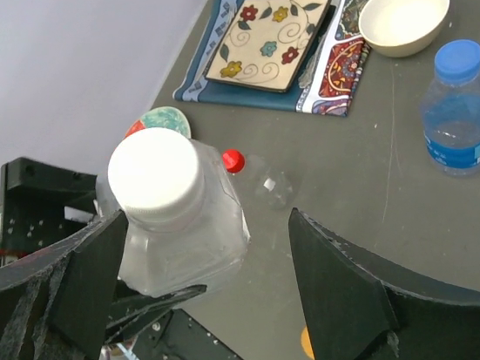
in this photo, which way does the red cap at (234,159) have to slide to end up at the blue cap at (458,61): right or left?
Right.
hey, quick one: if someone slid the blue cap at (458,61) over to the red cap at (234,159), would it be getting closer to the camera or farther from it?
Farther.
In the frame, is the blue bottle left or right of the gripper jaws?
Right.
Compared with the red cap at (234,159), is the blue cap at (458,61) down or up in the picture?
Up.
